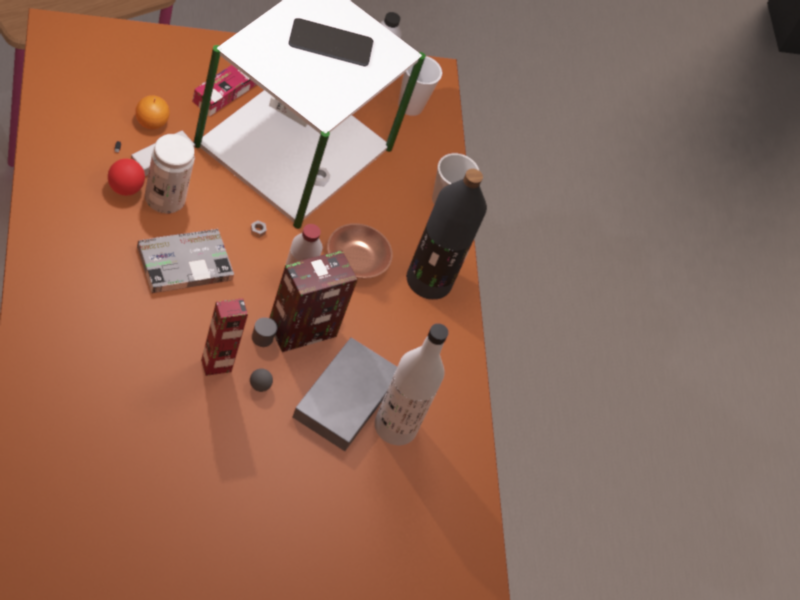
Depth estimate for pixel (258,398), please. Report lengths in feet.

9.3 ft

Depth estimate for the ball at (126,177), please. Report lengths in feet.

9.7 ft

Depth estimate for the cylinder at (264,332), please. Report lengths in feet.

9.4 ft

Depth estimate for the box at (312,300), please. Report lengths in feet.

9.2 ft

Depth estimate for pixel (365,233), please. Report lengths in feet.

10.1 ft

